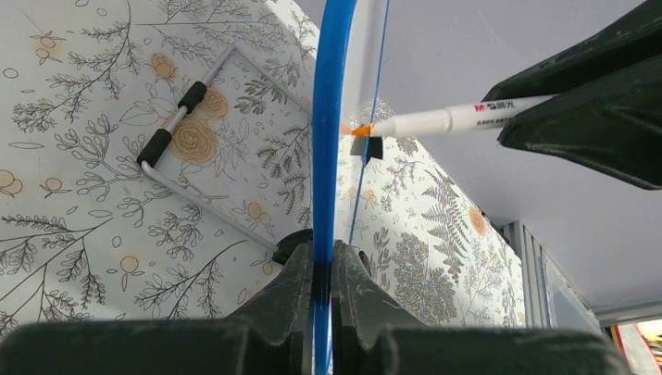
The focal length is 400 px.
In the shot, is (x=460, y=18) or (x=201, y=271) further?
(x=460, y=18)

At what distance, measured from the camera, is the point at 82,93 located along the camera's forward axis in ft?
0.76

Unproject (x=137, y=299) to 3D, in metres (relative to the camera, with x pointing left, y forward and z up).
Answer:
(0.101, 0.206, -0.059)

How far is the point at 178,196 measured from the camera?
24.6 centimetres

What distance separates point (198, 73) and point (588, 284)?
0.77m

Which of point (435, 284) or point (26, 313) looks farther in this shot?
point (435, 284)

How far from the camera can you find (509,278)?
545 mm

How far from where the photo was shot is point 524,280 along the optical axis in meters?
0.58

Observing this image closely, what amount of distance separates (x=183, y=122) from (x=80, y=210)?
92 mm

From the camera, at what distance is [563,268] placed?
71.8cm

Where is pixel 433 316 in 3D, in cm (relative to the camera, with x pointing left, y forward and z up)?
(-10.1, 38.4, -12.7)

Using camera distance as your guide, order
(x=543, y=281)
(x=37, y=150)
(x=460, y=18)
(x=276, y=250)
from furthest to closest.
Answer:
(x=543, y=281) → (x=460, y=18) → (x=276, y=250) → (x=37, y=150)

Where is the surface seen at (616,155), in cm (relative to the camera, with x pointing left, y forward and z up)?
(-11.2, 15.4, 1.3)

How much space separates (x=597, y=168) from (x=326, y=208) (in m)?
0.12

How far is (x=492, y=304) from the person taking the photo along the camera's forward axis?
480 millimetres

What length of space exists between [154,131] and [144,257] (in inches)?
3.28

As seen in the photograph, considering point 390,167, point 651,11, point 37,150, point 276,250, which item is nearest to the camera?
point 651,11

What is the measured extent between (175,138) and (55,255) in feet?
0.33

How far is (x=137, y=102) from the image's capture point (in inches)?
9.99

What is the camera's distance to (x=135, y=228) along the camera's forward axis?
0.22 metres

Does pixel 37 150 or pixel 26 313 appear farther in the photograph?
pixel 37 150

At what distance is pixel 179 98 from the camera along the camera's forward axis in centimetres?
27.6

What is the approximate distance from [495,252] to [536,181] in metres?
0.15
